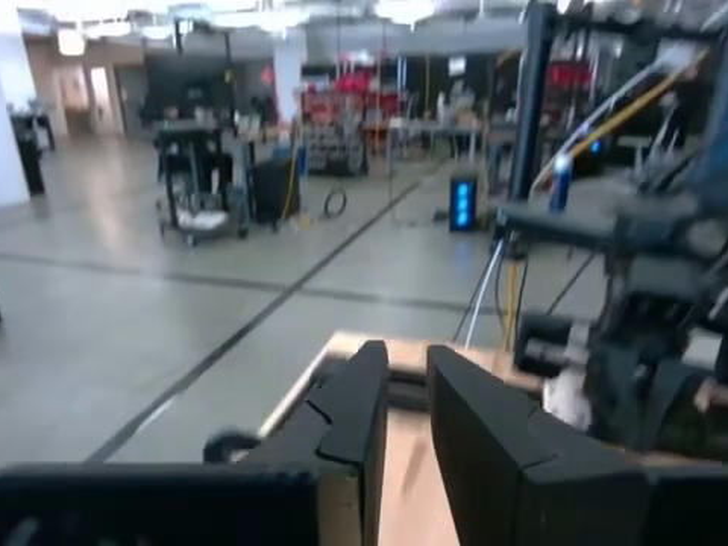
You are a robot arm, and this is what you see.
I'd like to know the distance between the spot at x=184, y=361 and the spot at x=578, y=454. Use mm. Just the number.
2519
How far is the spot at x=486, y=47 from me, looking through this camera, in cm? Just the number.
549.2
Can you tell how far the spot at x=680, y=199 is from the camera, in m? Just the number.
0.413
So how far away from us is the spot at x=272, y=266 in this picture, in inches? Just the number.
139.9
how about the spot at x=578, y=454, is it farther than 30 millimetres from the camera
yes
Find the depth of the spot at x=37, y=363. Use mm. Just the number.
2374
